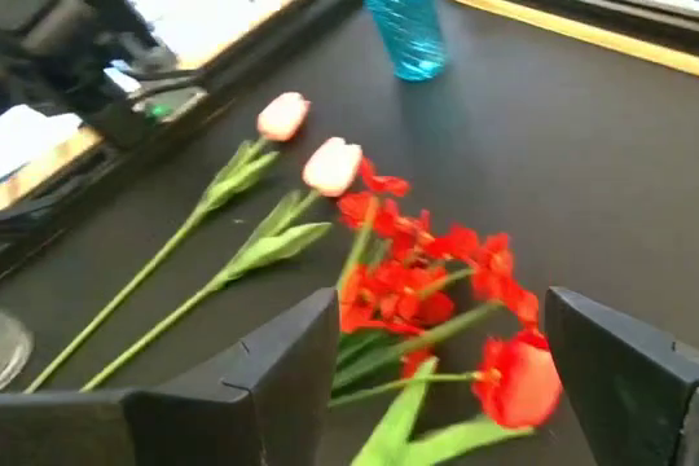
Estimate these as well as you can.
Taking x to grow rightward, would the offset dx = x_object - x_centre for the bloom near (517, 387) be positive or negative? Positive
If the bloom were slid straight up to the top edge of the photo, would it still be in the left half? No
